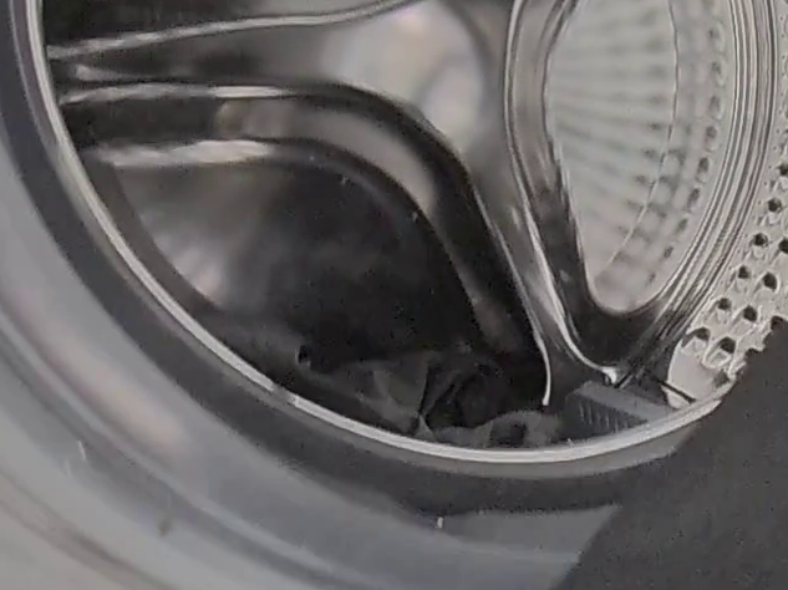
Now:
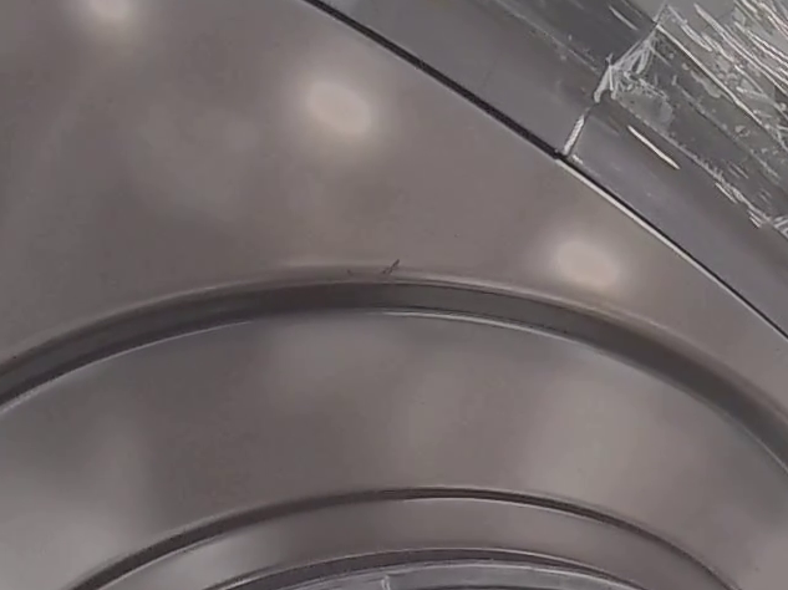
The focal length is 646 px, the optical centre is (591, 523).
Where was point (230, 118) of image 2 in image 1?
out of view
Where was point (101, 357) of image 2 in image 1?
out of view
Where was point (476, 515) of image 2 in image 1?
out of view
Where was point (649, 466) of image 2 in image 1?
out of view
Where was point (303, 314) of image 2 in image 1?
out of view
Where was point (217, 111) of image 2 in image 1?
out of view
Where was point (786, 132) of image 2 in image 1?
out of view
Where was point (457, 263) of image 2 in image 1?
out of view
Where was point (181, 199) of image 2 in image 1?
out of view
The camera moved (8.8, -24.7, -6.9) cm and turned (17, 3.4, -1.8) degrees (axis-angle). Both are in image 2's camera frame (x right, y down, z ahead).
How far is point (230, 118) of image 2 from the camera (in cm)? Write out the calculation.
Same point in image 1: out of view, so can't triangulate
Estimated depth ~ 10.4 cm
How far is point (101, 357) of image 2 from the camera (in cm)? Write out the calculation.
Same point in image 1: out of view, so can't triangulate
Estimated depth ~ 11.0 cm
